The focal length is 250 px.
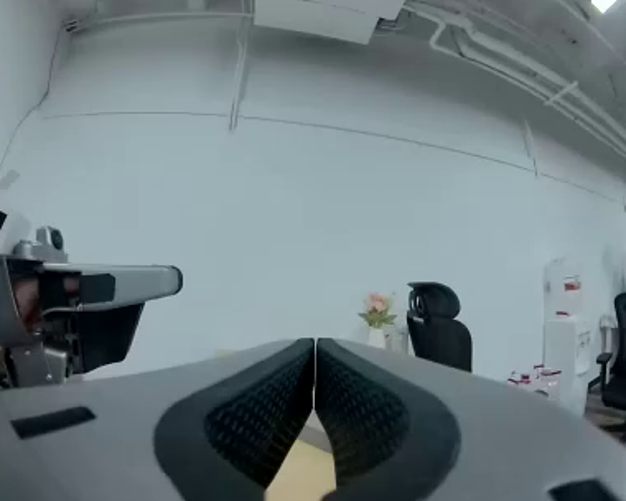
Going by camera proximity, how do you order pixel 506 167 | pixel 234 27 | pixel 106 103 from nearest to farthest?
pixel 106 103
pixel 234 27
pixel 506 167

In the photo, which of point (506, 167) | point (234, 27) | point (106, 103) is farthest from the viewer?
point (506, 167)

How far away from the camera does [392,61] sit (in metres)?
1.701

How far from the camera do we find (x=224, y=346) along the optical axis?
4.055ft

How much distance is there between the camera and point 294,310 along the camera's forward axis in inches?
51.73

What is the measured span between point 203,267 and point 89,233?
76.0 centimetres

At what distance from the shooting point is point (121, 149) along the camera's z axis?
1.278 m

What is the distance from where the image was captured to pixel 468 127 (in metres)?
1.701

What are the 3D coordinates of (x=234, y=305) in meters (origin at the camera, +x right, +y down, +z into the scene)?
(-0.408, 0.293, 1.273)

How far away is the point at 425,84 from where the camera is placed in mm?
1708

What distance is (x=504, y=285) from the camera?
1.527 metres

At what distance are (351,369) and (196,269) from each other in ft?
4.396

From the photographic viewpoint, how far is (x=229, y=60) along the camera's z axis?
4.773ft

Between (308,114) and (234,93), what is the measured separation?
517mm

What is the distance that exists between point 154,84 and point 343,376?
6.827 feet

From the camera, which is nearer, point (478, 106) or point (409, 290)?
point (409, 290)

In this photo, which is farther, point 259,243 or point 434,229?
point 434,229

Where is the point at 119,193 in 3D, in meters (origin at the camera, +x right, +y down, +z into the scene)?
(-1.159, -0.310, 1.247)

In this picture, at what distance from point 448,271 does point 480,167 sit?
0.913 meters

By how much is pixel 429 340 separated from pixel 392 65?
2.080 metres

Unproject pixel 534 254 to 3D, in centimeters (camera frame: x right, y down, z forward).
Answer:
(178.7, 8.2, 161.2)

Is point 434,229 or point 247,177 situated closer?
point 247,177

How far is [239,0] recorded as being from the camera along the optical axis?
4.579 ft
